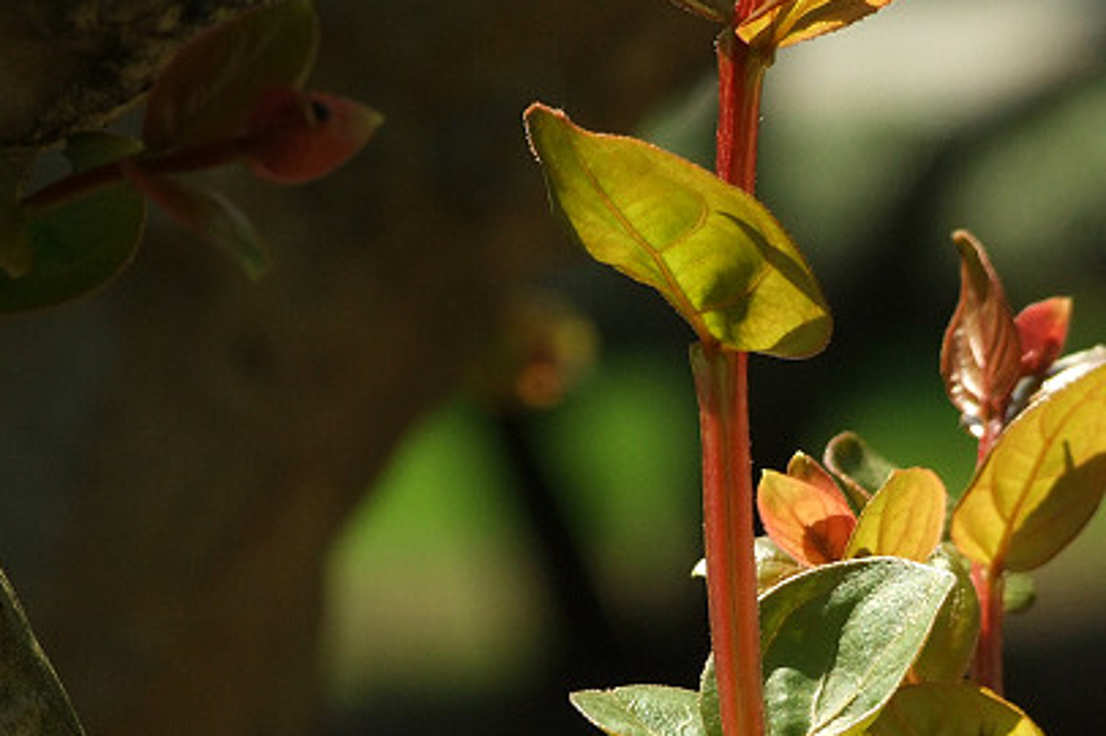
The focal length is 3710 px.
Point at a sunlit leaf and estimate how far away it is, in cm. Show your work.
Position in the image: (685, 238)
Edge pixels: (529, 126), (829, 339)
Size in pixels = √((829 − 529)² + (339 − 126)²) = 368 px
Actual size ≈ 3.5 cm
Distance = focal length × actual size / size in pixels = 3710 × 3.5 / 368 = 35.3 cm
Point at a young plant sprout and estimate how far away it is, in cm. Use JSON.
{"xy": [745, 287], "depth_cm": 35.4}
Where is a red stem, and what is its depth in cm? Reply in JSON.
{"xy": [739, 456], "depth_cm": 36.6}
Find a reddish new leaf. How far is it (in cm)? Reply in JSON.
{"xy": [1055, 464], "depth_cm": 39.8}
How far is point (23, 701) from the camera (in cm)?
37.5
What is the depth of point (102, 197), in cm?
34.9
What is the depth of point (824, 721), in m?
0.363
